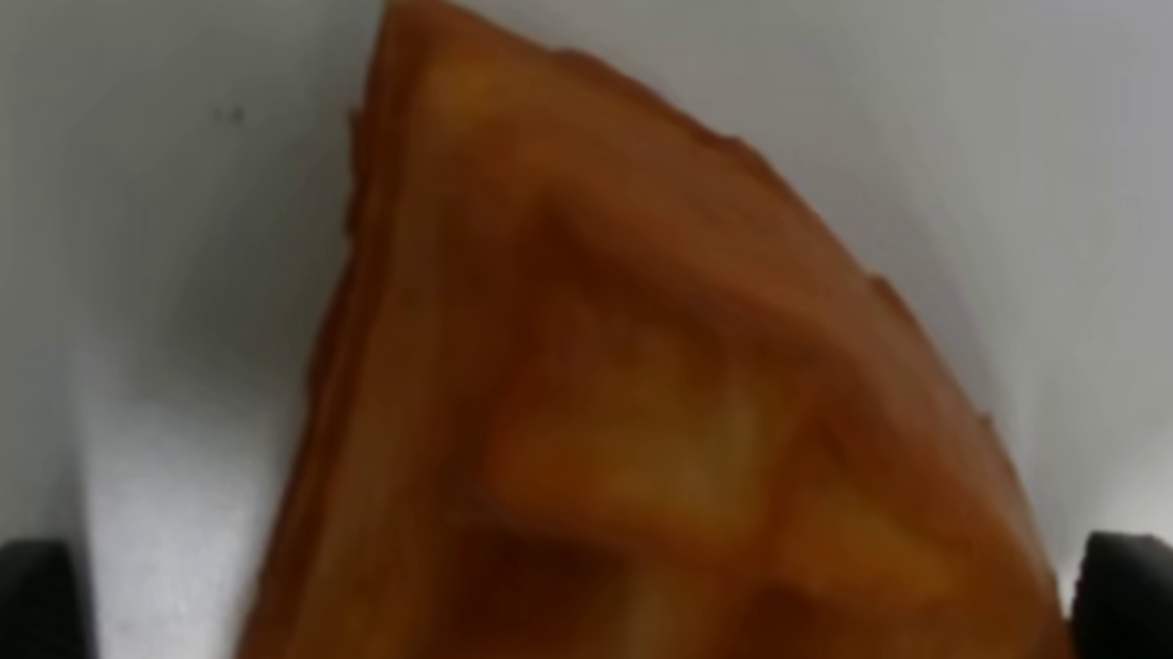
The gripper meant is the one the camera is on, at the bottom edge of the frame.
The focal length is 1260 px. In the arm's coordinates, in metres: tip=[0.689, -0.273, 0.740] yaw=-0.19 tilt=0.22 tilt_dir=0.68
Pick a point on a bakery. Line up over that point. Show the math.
Bakery: at (657, 502)
Going straight down, the gripper lands at: (596, 643)
Gap right in the picture ~ 0.001 m
Gap up in the picture ~ 0.022 m
Picture right, in the arm's axes = (cos(yaw), sin(yaw)) = (cos(-0.19), sin(-0.19)) = (0.982, -0.189)
Picture up, in the arm's axes = (-sin(yaw), cos(yaw)) = (0.189, 0.982)
Move = gap right * picture right + gap up * picture up = 0.001 * (0.982, -0.189) + 0.022 * (0.189, 0.982) = (0.005, 0.021) m
Target = tip + move = (0.689, -0.273) + (0.005, 0.021) = (0.694, -0.252) m
Length of the move = sqrt(0.005**2 + 0.021**2) = 0.022 m
Already lined up (within 0.02 m)? 0.022 >= 0.02, so no
